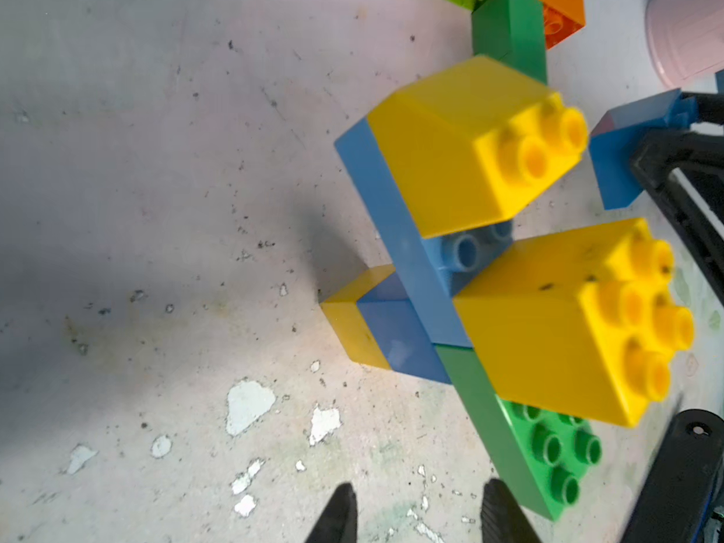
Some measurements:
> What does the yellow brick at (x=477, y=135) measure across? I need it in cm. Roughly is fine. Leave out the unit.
4
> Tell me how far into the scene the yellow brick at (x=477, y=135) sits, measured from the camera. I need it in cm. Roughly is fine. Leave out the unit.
7
